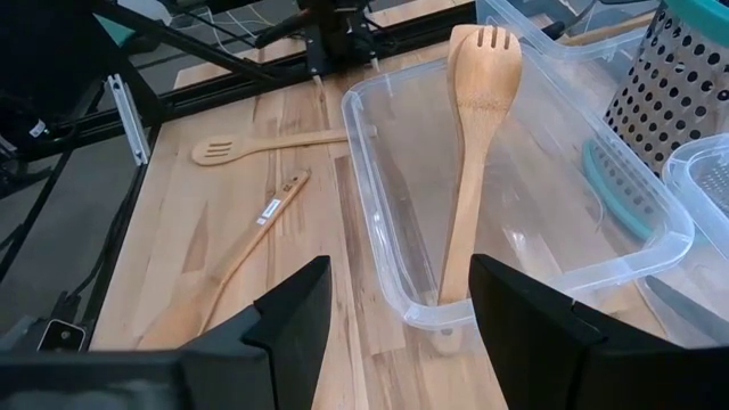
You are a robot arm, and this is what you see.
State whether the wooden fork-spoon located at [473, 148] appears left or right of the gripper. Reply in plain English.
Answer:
From the hand's current position, the wooden fork-spoon located at [473, 148] is to the right.
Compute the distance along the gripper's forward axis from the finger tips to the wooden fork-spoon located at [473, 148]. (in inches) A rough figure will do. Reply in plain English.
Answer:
The approach depth from the fingertips to the wooden fork-spoon located at [473, 148] is about 9 inches.
